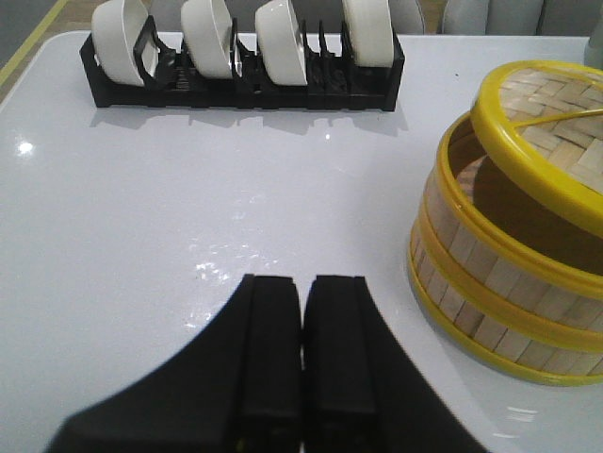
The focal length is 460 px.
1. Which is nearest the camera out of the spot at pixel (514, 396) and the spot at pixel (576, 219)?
the spot at pixel (576, 219)
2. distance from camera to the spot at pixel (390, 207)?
roughly 19.9 inches
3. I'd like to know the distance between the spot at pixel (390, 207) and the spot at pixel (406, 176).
roughly 2.2 inches
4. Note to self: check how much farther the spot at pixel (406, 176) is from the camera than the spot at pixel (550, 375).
roughly 7.2 inches
